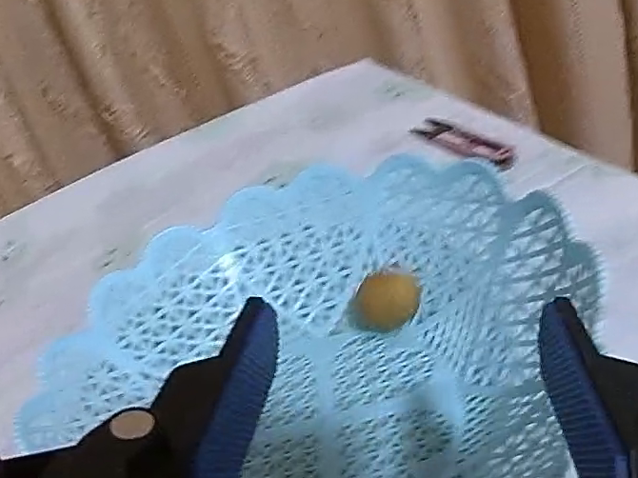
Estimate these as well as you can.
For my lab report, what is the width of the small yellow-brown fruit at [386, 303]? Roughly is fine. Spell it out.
twenty-six millimetres

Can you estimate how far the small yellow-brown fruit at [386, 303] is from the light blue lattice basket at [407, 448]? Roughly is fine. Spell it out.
sixty-two millimetres

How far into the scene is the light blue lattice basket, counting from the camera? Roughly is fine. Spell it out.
one hundred eighty-six millimetres

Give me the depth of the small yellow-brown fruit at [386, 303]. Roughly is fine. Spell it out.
two hundred thirty millimetres

